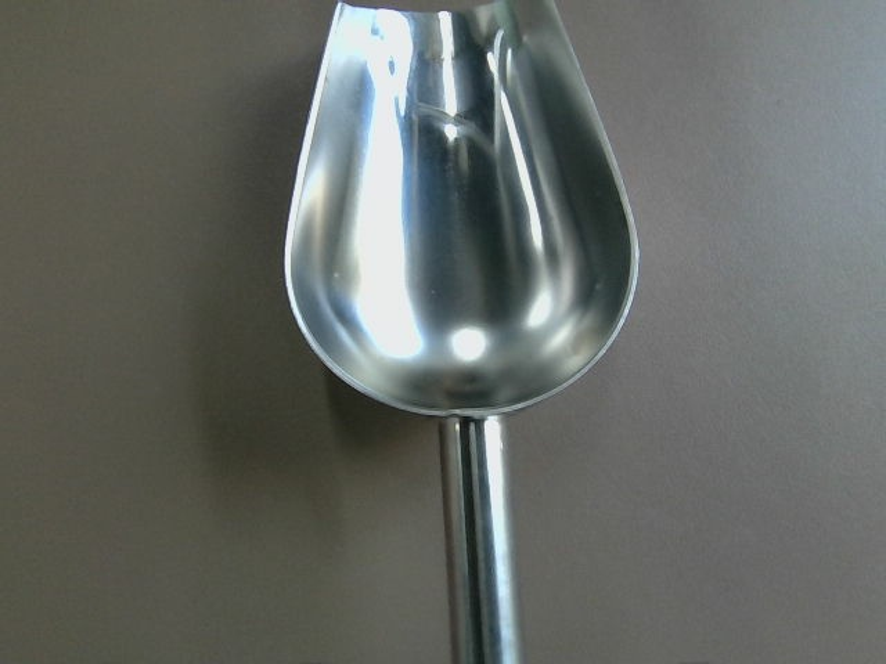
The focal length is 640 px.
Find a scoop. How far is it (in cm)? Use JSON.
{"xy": [463, 255], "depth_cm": 19.7}
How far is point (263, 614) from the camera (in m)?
0.208
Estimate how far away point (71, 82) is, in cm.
22.8
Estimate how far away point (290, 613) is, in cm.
20.8
